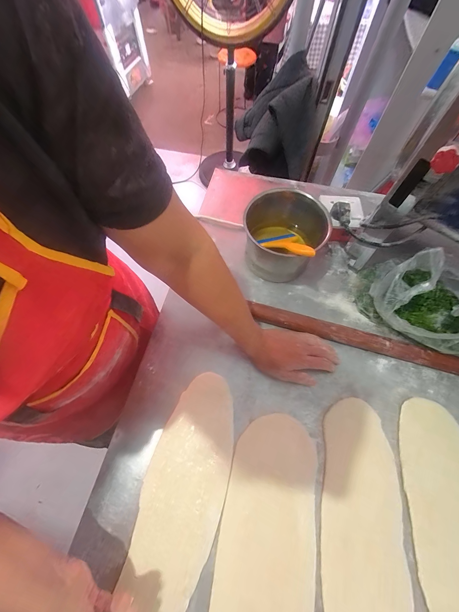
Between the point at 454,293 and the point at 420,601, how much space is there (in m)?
0.467

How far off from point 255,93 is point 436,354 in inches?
93.02

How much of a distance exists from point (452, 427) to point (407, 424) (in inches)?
2.56

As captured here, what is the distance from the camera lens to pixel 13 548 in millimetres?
249

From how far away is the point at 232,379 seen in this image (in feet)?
1.377

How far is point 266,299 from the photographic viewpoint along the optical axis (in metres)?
0.490

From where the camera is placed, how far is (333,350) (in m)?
0.424

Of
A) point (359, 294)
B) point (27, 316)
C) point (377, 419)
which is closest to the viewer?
point (27, 316)

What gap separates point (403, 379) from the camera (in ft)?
1.385

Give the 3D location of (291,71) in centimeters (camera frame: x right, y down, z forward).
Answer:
(16.6, -63.0, 64.7)

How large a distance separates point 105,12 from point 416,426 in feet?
4.591

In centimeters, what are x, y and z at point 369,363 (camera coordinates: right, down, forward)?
(25.0, 10.3, 43.2)

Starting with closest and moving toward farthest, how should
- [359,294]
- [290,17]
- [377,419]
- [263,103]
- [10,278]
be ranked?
[10,278] < [377,419] < [359,294] < [263,103] < [290,17]

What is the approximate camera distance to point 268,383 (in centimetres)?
41.7

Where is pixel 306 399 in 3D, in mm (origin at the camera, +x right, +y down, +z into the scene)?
(129, 157, 404)

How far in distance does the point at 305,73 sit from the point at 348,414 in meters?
0.811

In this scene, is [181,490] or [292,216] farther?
[292,216]

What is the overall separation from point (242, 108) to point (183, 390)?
2693 millimetres

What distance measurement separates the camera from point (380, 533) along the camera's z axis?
32.7cm

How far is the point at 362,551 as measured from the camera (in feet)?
1.050

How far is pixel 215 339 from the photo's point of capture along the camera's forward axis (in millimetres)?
444

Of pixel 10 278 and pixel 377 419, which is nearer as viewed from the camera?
pixel 10 278

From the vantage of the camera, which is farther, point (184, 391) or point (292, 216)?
point (292, 216)
